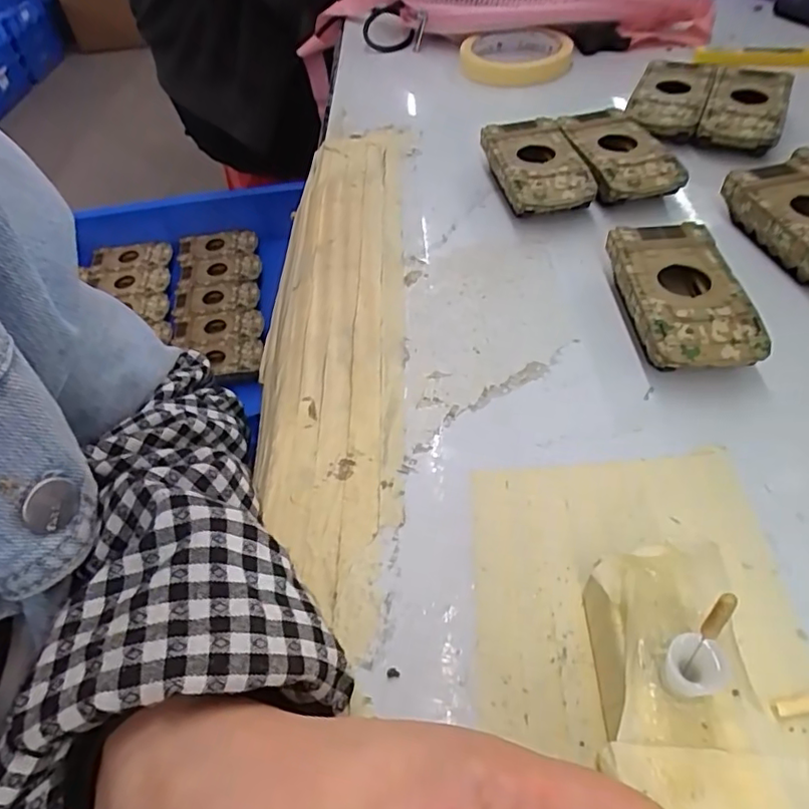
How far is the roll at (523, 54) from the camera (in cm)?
50.2
